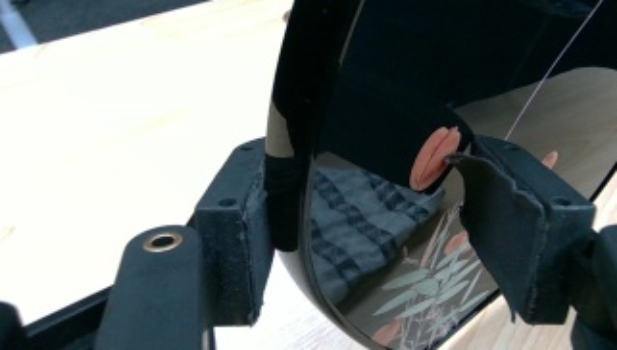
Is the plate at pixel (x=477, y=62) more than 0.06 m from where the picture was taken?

yes

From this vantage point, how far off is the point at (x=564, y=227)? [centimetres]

I'd say 6.9 cm.

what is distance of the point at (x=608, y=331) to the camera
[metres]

It's 0.062 m away.

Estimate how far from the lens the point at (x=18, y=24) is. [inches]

It's about 61.9 in away.

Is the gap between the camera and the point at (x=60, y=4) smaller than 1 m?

no

